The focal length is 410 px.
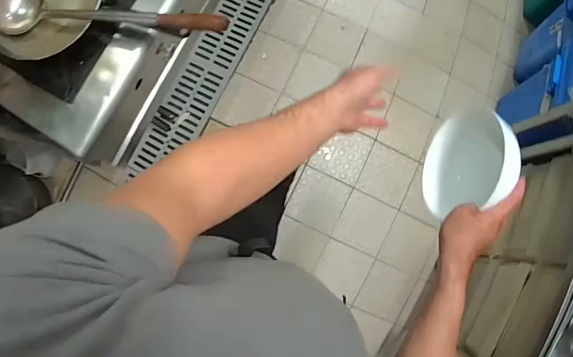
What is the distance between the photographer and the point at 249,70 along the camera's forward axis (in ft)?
5.442

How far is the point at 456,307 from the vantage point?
0.499 meters

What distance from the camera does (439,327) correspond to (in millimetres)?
484

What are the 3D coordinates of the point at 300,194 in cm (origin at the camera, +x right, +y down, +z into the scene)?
(5.4, 6.5, 162.2)

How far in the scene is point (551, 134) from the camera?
1145mm

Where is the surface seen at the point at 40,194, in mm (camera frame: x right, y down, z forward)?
(-972, 99, 1413)

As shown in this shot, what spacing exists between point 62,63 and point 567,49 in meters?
1.484

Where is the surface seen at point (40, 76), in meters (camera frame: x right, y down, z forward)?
(-0.515, -0.201, 0.722)

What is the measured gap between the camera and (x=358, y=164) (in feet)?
5.437

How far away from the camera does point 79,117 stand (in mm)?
718

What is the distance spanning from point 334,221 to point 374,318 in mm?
468

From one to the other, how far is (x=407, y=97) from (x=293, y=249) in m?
0.811

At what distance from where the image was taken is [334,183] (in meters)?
1.638

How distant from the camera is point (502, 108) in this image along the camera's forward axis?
1642mm

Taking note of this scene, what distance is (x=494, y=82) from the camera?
177.0cm
